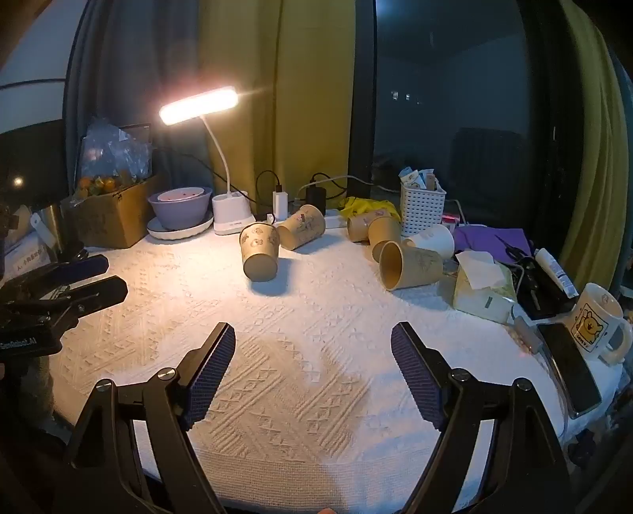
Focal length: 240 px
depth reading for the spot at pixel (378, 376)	21.7 cm
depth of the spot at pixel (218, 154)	51.6 cm
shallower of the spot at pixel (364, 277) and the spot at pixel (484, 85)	The spot at pixel (364, 277)
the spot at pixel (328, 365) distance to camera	23.2 cm
